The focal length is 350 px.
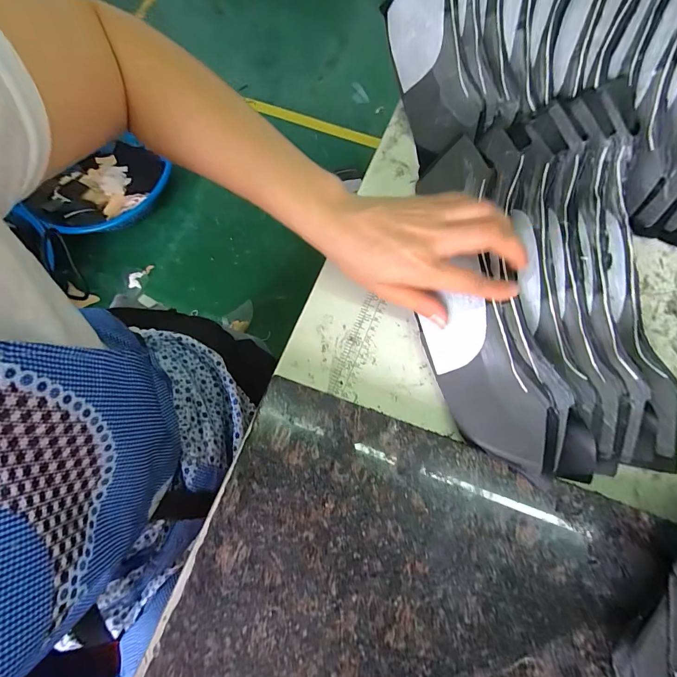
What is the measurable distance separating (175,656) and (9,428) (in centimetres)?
20.4

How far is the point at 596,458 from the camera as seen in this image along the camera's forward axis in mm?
268

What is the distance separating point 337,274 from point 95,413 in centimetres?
23.5

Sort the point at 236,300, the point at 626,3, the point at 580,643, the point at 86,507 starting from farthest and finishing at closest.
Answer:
the point at 236,300 → the point at 626,3 → the point at 580,643 → the point at 86,507

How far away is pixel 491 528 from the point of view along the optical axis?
270 mm

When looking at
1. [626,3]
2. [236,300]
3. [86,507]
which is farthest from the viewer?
[236,300]

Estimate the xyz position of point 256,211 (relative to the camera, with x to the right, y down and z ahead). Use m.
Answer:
(-0.291, -0.452, 1.233)

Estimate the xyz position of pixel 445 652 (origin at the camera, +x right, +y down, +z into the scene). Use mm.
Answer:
(76, 224, 248)

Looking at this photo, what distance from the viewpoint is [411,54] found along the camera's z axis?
14.46 inches

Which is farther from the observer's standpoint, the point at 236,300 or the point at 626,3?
the point at 236,300

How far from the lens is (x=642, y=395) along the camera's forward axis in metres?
0.275

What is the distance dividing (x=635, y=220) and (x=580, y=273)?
141 millimetres

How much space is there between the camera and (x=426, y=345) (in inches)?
12.50

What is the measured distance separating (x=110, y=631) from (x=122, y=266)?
113.3 cm

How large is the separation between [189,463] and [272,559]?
0.490 ft

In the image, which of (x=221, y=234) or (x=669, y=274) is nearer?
(x=669, y=274)

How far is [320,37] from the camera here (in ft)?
5.380

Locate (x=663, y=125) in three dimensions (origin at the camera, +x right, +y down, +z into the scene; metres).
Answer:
(0.310, -0.203, 0.331)

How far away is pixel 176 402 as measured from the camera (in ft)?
1.255

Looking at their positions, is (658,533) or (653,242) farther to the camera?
(653,242)

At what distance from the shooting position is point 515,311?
0.285m

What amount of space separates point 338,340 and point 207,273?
1015mm

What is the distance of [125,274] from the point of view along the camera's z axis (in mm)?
1201
